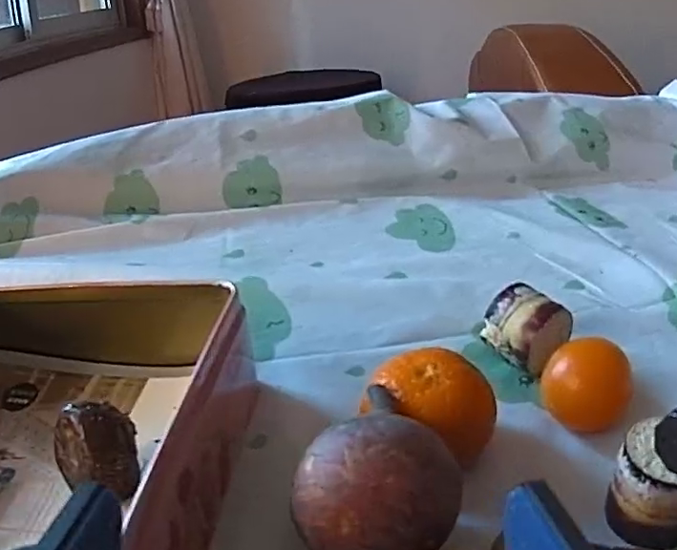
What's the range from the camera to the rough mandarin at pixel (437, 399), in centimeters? 18.1 cm, roughly.
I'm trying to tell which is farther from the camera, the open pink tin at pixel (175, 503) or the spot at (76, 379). It's the spot at (76, 379).
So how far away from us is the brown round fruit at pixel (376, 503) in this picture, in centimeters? Somewhere near 13.3 cm.
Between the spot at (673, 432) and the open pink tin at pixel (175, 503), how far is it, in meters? I'd say 0.139 m.
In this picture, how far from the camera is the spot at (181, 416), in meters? Estimated at 0.158 m.
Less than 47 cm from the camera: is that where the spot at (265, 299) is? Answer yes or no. yes
